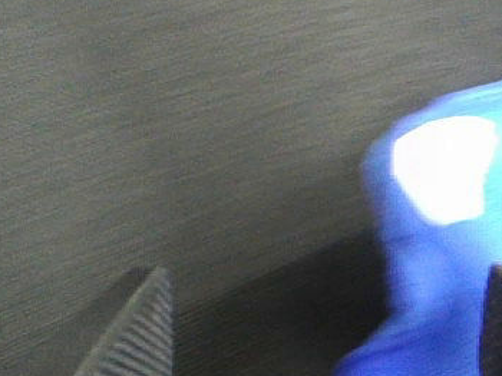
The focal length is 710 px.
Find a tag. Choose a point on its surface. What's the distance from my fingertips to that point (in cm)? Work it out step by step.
Where the fingertips would meet: at (325, 317), depth ≈ 12.1 cm
Tag: at (443, 170), depth ≈ 21.4 cm
Forward = object depth − fingertip depth = 21.4 − 12.1 = 9.3 cm
Right of the fingertips ≈ 3.6 cm
Down from the fingertips ≈ -2.0 cm
Total distance = √(forward² + right² + down²) = √(9.3² + 3.6² + (-2.0)²) = 10.2 cm
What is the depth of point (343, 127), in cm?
22.2
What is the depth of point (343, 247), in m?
0.201
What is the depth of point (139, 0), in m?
0.242
